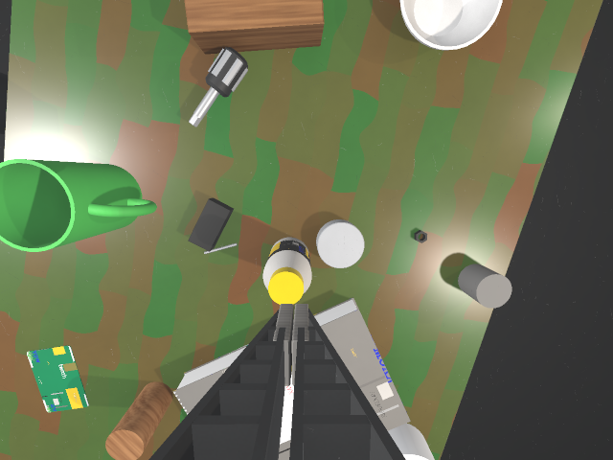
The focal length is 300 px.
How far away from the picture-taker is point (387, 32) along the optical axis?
314 mm

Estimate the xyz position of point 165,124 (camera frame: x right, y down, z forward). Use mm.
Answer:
(-152, -114, 325)

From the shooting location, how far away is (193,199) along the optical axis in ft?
1.115

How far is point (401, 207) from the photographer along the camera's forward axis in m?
0.347

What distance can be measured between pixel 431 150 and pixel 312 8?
186 millimetres

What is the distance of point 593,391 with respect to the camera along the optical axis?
1.279m

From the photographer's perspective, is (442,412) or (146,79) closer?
(146,79)

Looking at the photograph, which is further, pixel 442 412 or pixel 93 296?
pixel 442 412

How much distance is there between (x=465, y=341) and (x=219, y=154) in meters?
0.374

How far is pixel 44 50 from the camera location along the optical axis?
1.014 feet

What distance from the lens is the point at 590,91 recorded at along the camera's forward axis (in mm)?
1061

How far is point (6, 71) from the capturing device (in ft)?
3.297

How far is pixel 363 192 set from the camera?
343 mm

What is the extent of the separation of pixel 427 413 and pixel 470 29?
0.452 metres

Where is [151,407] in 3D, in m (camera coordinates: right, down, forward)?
(-0.176, 0.202, 0.343)

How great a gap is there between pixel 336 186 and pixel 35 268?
36.0cm

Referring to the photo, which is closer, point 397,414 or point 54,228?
point 54,228
